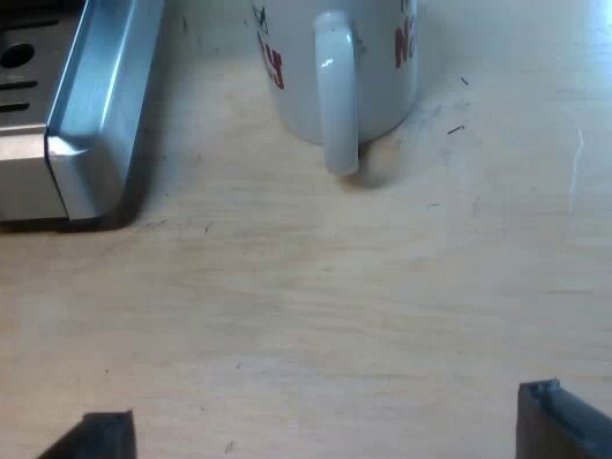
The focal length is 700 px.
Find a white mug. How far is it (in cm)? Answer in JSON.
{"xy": [343, 58], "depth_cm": 29.7}
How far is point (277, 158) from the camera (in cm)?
37.8
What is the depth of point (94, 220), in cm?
37.0
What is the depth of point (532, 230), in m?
0.332
